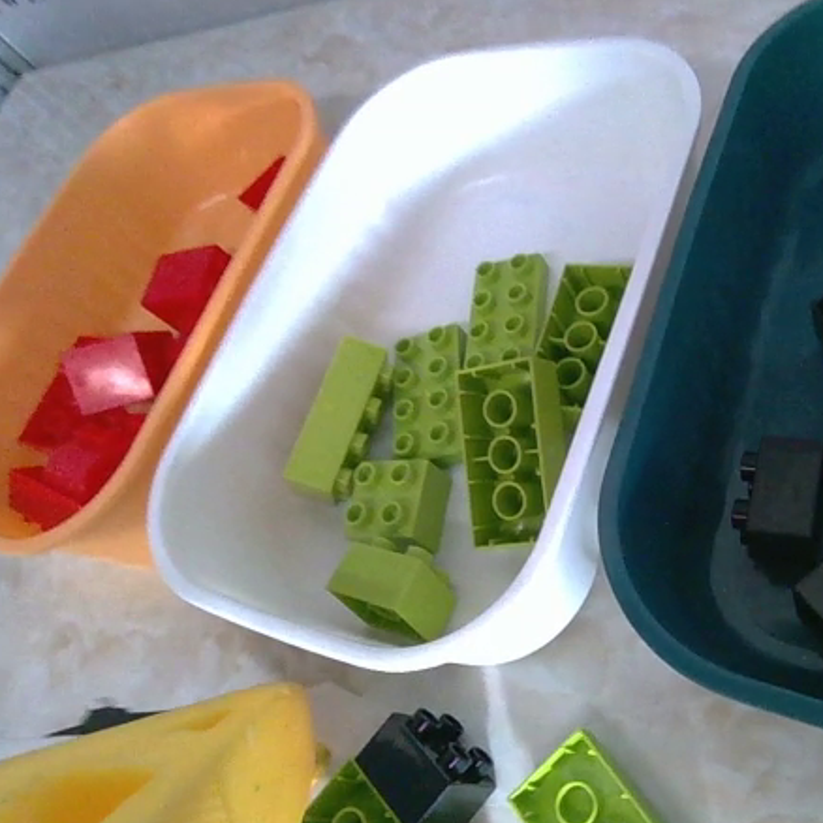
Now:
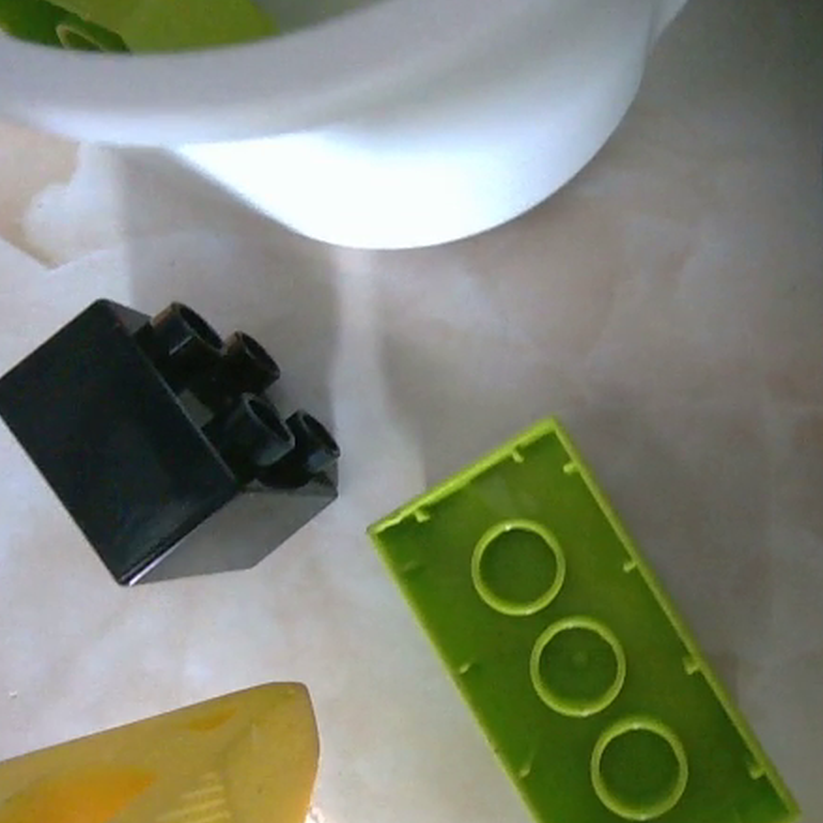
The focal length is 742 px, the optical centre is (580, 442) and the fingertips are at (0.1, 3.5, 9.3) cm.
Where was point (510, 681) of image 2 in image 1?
out of view
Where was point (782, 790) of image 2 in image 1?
out of view
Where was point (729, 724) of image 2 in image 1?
out of view
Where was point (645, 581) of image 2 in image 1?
[632, 802]
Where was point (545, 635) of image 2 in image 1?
out of view
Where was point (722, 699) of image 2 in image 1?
out of view
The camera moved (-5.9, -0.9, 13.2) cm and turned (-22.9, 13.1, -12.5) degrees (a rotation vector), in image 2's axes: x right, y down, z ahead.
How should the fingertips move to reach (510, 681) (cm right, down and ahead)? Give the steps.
Same point in image 1: out of view, so can't triangulate
Depth by eye ≈ 10.3 cm
Right of the camera = (x - centre x) * depth / focal length = (510 - 580) * 10.3 / 742 = -1.0 cm
Down from the camera = (y - centre y) * depth / focal length = (681 - 442) * 10.3 / 742 = 3.3 cm
From the fingertips = (right, down, depth) - fingertips = (-1.0, 3.3, 10.3) - (0.1, 3.5, 9.3) = (-1.1, -0.2, 1.0) cm
If I closed now, would that point be between the fingertips? maybe
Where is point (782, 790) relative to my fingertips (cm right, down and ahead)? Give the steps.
Same point in image 1: out of view, so can't triangulate
Depth by eye ≈ 9.7 cm
Right of the camera = (x - centre x) * depth / focal length = (782 - 580) * 9.7 / 742 = 2.6 cm
Down from the camera = (y - centre y) * depth / focal length = (790 - 442) * 9.7 / 742 = 4.5 cm
From the fingertips = (right, down, depth) - fingertips = (2.6, 4.5, 9.7) - (0.1, 3.5, 9.3) = (2.5, 1.0, 0.4) cm
If I closed now, would that point be between the fingertips? maybe
